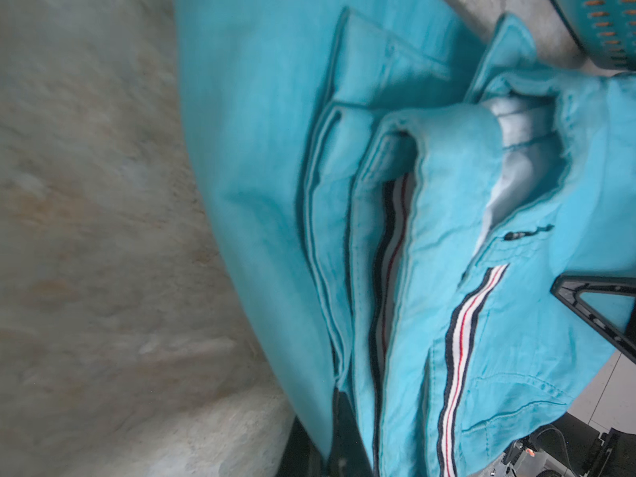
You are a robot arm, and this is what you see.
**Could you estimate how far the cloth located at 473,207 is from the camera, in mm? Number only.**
74

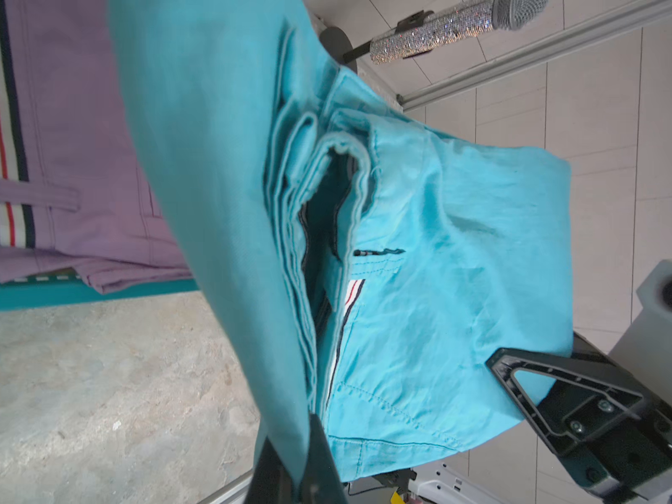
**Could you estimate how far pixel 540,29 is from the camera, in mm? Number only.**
656

